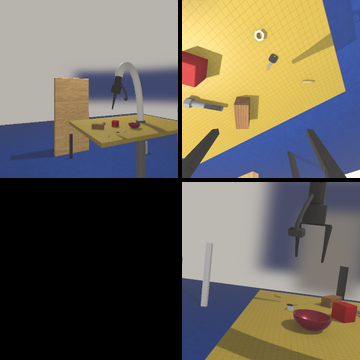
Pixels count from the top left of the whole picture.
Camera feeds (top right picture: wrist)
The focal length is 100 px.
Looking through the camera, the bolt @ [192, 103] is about 266 millimetres away.
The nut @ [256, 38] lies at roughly 205 millimetres from the camera.
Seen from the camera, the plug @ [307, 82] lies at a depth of 273 millimetres.
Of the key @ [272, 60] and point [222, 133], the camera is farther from point [222, 133].
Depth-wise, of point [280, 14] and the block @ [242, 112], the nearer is point [280, 14].
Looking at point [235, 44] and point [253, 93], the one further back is point [253, 93].
